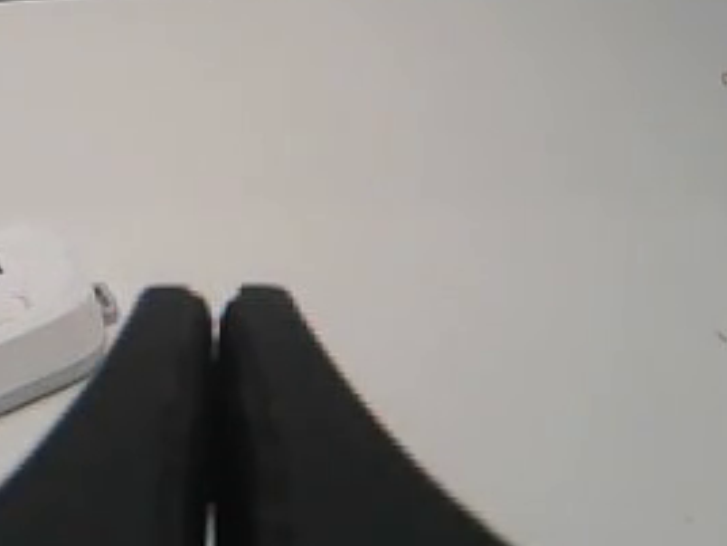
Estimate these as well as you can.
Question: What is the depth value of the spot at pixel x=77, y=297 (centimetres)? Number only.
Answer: 44.8

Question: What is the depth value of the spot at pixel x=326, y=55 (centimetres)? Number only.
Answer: 61.9

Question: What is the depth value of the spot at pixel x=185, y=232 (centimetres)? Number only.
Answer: 51.6

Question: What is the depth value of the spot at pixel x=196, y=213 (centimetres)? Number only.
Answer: 52.5

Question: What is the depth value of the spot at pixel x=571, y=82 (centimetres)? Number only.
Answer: 57.2

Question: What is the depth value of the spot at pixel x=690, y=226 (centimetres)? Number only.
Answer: 48.2

